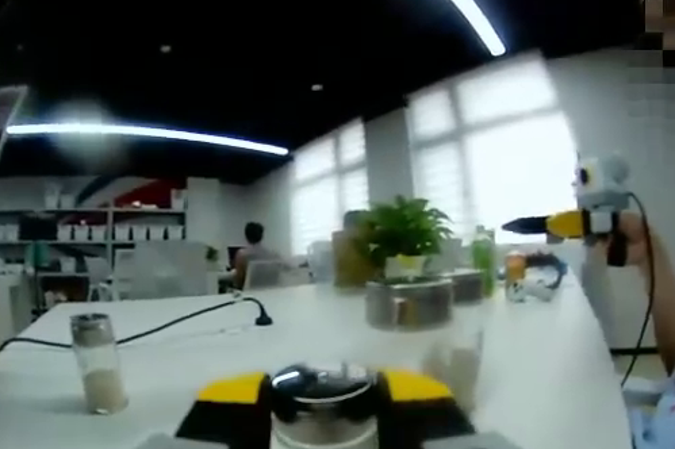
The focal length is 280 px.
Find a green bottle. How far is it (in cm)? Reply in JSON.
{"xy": [484, 238], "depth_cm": 74.4}
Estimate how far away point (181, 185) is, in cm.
481.9
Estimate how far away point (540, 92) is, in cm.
172.8
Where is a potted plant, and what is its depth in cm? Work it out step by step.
Location: (403, 231)
Opposite edges: (376, 268), (427, 200)
Span in pixels = sqrt((427 - 376)^2 + (268 - 200)^2) = 85 px
Actual span ≈ 33.9 cm
Distance from the camera = focal length * actual span / span in pixels = 280 * 33.9 / 85 = 111.7 cm
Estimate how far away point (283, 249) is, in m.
4.827
